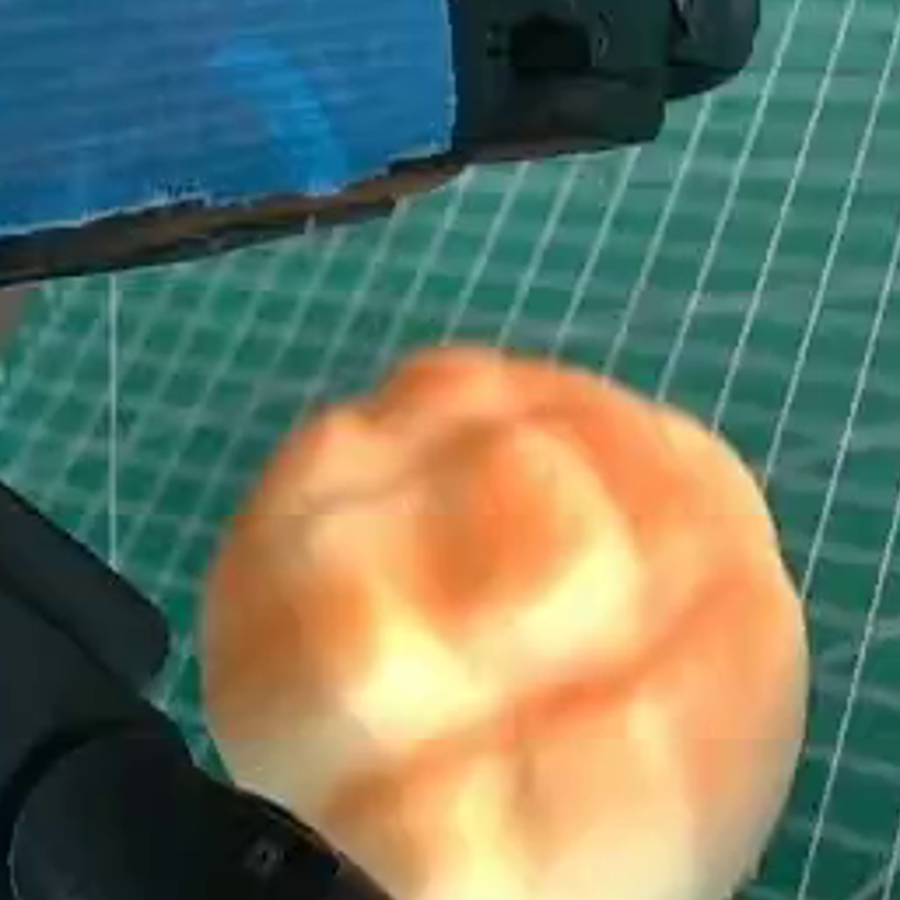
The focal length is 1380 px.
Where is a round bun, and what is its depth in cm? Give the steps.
Position in the image: (513, 656)
Edges: (285, 442), (762, 850)
Size in pixels = √((762 - 285)² + (850 - 442)²) = 628 px
Physical size ≈ 7.2 cm
Depth = focal length × physical size / size in pixels = 1380 × 7.2 / 628 = 15.8 cm
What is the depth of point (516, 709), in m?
0.144
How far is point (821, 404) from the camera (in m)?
0.204
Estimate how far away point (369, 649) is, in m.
0.145
